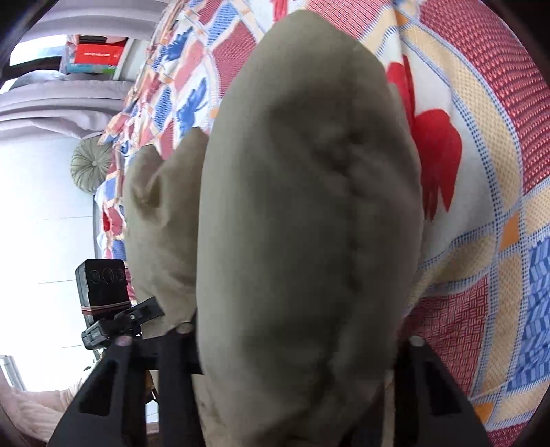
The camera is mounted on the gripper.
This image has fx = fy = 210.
- For this image, determine the depth of the spot at (251, 349). (Unit: inches) Tell me briefly.
- 2.5 inches, roughly.
- For this image, determine the depth of the spot at (248, 307). (Unit: inches) Tell me briefly.
- The camera is 2.5 inches from the spot at (248, 307).
- Determine the distance from the spot at (131, 141) to the spot at (248, 307). (Unit: inches) Tell me briefly.
- ~32.7 inches
